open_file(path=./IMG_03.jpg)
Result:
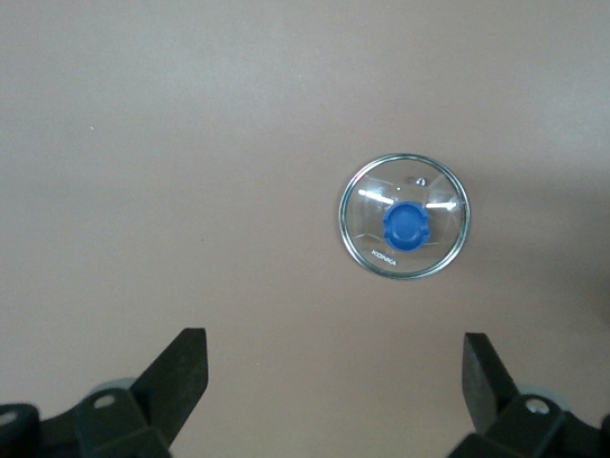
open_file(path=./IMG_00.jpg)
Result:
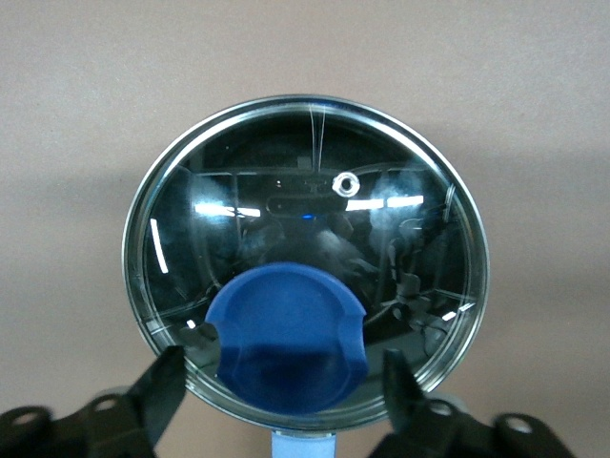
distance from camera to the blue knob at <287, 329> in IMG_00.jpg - 5.2in
